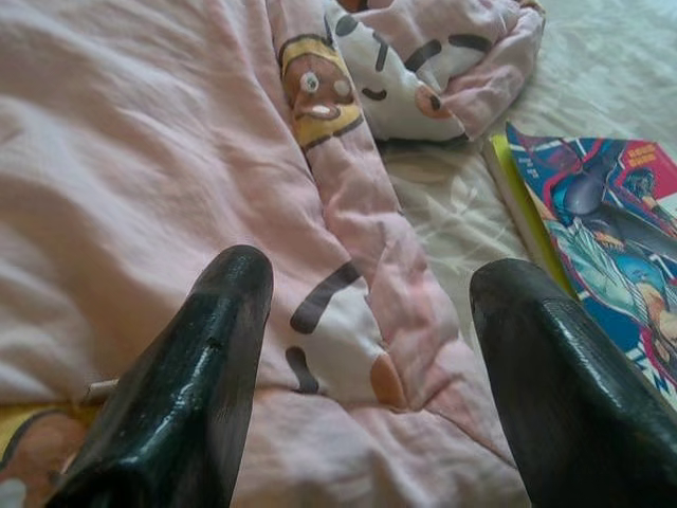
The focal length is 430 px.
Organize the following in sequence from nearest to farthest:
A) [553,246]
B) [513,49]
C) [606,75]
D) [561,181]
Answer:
[553,246], [561,181], [513,49], [606,75]

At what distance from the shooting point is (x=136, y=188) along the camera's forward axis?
0.594 feet

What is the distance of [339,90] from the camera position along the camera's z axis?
253 mm

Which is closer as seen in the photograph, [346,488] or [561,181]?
[346,488]

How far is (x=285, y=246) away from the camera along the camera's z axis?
0.20m

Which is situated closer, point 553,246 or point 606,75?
point 553,246

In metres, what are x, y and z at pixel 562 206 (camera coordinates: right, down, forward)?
(0.142, -0.030, 0.273)

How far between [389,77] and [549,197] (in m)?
0.13

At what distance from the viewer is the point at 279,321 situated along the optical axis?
0.570ft

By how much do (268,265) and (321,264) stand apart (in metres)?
0.10

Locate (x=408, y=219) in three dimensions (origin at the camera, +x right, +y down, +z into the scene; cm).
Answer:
(4.2, -2.1, 26.0)

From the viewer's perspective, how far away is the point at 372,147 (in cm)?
24.9

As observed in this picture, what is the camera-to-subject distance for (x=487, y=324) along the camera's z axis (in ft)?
0.30

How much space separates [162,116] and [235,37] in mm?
76

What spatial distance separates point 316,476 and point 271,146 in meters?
0.16

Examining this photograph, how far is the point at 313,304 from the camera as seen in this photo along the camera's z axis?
0.18m

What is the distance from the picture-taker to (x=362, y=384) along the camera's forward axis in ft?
0.58

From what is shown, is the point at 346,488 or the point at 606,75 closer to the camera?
the point at 346,488

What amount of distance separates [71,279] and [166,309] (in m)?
0.04

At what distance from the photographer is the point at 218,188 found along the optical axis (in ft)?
0.67

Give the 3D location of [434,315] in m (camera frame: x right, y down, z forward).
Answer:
(0.044, 0.029, 0.199)

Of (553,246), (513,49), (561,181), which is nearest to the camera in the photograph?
(553,246)

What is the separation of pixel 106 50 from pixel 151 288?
0.445 feet
